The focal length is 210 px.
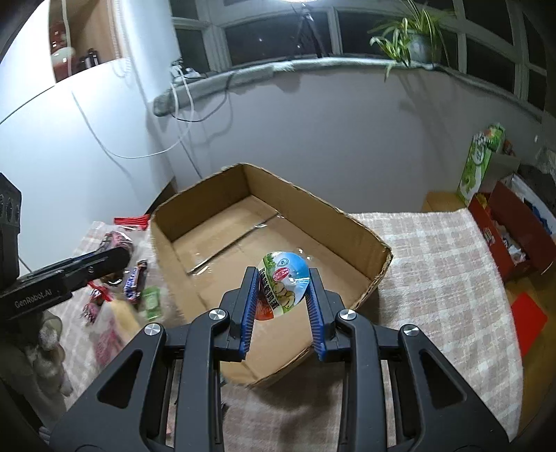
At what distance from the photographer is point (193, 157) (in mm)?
692

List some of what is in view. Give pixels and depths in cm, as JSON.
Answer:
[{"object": "egg pack", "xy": [283, 278], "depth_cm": 10.3}, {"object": "checked cloth", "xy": [434, 264], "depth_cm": 20.1}]

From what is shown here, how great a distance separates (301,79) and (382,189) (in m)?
0.437

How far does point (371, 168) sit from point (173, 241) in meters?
0.587

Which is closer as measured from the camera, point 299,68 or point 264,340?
point 264,340

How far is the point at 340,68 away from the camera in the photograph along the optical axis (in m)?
0.436

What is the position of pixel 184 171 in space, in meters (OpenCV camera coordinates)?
(-0.358, -0.182, 0.736)

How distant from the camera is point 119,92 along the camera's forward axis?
1.390ft

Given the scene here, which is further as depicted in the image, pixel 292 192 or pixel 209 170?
pixel 209 170

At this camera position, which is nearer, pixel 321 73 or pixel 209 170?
pixel 321 73

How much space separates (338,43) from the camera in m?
0.884

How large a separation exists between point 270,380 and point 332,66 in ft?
2.008

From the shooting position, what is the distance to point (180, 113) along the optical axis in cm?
56.8

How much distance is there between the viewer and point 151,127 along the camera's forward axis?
60.0 centimetres

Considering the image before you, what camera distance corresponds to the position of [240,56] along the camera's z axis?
1029 millimetres

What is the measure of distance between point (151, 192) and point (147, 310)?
0.547m

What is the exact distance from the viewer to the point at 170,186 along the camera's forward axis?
764 mm

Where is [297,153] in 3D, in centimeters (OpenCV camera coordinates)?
(5.4, -20.0, 63.0)
